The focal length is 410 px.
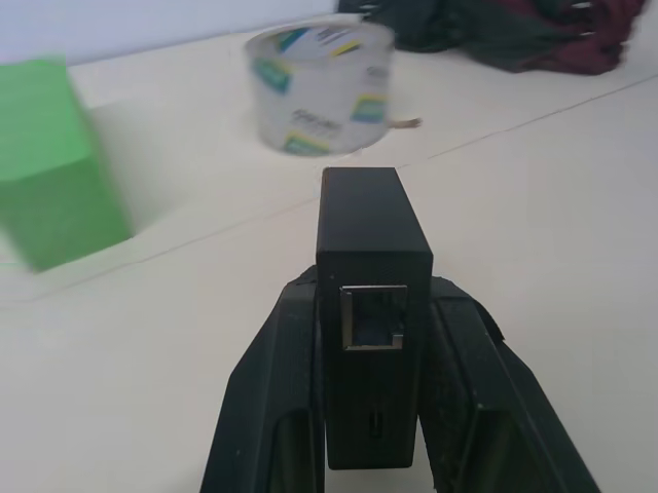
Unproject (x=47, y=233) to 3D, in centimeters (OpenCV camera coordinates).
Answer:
(-13.0, -0.7, 18.7)

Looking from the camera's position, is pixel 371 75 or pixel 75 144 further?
pixel 371 75

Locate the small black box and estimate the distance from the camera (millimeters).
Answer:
[372, 298], 70 millimeters

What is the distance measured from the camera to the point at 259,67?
0.25 metres

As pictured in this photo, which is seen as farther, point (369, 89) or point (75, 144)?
point (369, 89)

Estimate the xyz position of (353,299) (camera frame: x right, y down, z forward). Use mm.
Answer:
(4, 9, 70)

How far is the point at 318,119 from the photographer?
0.25m

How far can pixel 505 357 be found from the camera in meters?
0.07

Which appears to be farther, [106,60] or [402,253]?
[106,60]

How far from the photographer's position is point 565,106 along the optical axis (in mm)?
293

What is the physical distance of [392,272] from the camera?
6.9cm

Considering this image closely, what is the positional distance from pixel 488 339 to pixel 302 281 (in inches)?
1.54

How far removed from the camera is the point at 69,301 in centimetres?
18.1

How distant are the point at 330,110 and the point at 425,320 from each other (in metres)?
0.20

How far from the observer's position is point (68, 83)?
25.4 centimetres

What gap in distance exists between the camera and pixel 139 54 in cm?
47.1

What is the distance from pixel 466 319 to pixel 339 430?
3.4 centimetres
